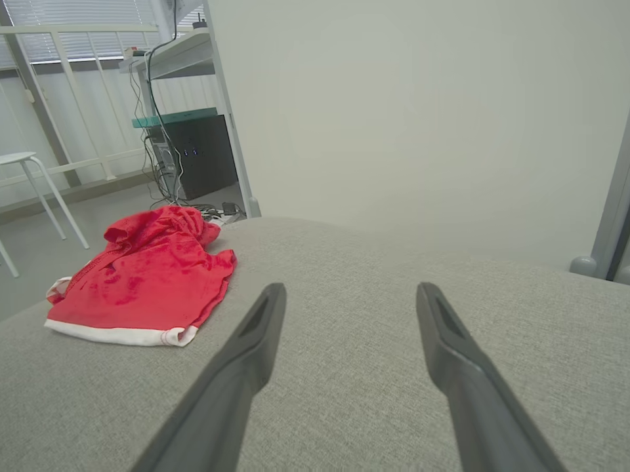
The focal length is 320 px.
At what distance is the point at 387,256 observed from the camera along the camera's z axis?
366 millimetres

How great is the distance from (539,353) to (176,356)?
0.26 m

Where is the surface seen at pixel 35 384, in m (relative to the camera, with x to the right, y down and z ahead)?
(-0.220, 0.117, 0.258)

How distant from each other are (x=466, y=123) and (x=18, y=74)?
272.7 cm

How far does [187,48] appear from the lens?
1.29m

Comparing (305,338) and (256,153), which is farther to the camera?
(256,153)

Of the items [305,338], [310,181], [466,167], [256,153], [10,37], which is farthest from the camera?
[10,37]

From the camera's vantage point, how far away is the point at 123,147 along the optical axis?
8.568 ft

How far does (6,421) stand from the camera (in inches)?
9.05

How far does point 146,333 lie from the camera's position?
10.72 inches

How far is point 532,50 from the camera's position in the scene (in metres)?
0.49

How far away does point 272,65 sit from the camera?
876mm

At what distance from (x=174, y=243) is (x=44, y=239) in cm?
205.8

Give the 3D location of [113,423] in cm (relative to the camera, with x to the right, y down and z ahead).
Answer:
(-12.9, 12.0, 20.6)

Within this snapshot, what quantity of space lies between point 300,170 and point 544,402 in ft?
2.81

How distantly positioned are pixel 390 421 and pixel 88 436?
188 mm

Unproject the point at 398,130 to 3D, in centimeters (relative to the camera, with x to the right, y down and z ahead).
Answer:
(17.9, -22.6, 69.8)

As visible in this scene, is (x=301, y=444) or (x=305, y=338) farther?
(x=305, y=338)

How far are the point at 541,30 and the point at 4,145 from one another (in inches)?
112.61

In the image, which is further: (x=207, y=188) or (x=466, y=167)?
(x=207, y=188)

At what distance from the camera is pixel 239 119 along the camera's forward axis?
105.0 cm

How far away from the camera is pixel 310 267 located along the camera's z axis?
0.36 meters

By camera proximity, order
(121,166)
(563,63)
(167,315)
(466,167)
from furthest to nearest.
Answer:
(121,166)
(466,167)
(563,63)
(167,315)
